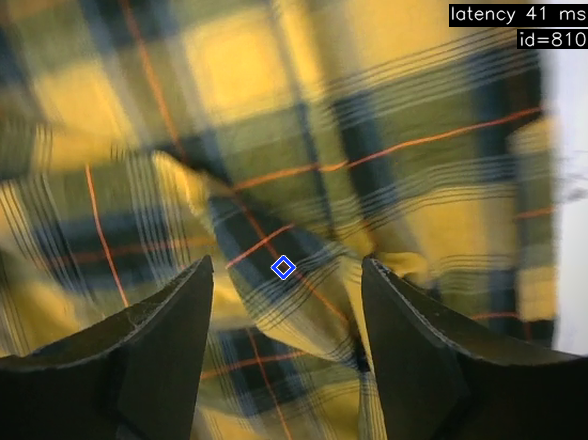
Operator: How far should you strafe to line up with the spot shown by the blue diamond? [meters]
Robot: left by 0.002 m
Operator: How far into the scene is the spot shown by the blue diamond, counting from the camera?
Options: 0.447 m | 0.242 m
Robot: 0.242 m
